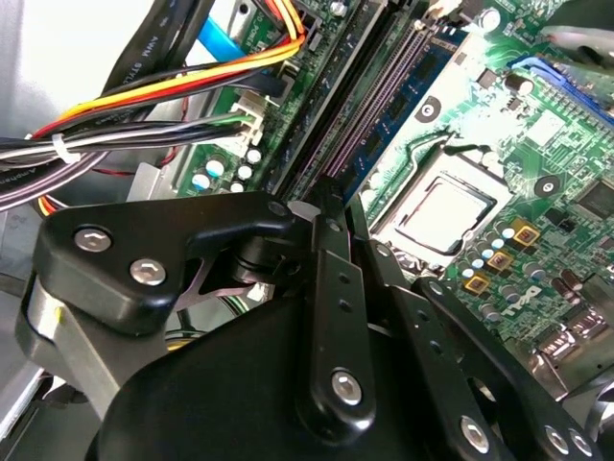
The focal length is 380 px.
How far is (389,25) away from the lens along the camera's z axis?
0.460 feet

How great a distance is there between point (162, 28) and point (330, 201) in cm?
7.9

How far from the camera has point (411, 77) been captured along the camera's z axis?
14.7 centimetres

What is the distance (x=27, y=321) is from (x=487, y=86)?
0.566 feet

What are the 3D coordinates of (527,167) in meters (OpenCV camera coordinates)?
(0.104, -0.028, 0.177)

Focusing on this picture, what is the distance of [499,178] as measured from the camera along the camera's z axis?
17.6 centimetres

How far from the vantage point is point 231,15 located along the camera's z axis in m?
0.146

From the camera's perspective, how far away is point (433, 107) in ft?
0.530

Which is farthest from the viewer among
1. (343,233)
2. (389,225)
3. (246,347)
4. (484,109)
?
(389,225)

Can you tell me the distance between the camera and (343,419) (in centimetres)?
6.0

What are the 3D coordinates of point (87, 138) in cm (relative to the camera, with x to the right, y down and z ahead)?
(-6.4, -2.6, 11.1)

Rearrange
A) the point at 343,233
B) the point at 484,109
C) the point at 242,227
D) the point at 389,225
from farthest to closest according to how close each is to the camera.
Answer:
1. the point at 389,225
2. the point at 484,109
3. the point at 343,233
4. the point at 242,227

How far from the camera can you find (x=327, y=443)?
0.203 ft

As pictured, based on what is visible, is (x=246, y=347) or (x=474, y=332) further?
(x=474, y=332)

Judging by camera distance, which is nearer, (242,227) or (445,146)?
(242,227)

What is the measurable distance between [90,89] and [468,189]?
0.593 ft

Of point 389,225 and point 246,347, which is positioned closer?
point 246,347

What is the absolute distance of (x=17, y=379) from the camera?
11.7 centimetres

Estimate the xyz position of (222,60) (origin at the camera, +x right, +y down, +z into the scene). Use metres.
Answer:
(-0.026, -0.051, 0.116)

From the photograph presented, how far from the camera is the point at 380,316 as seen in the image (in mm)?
104

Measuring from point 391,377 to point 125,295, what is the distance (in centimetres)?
5.6

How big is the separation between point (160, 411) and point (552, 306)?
24.1cm

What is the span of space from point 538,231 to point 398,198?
79mm
